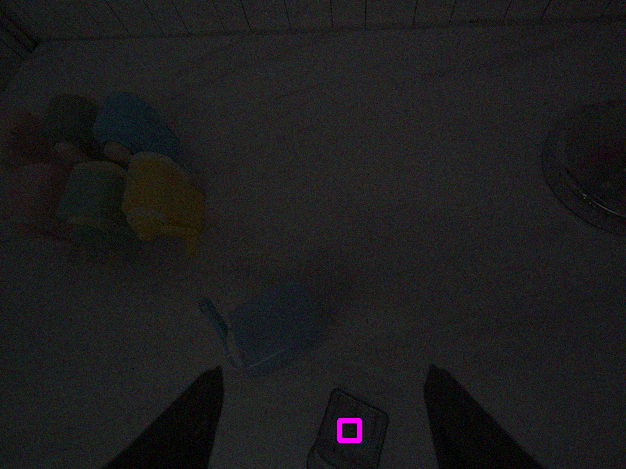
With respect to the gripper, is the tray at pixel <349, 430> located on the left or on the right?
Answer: right
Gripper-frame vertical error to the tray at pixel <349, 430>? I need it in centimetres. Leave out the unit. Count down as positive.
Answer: 16.7
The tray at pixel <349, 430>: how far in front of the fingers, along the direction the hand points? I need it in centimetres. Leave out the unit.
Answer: 7.7
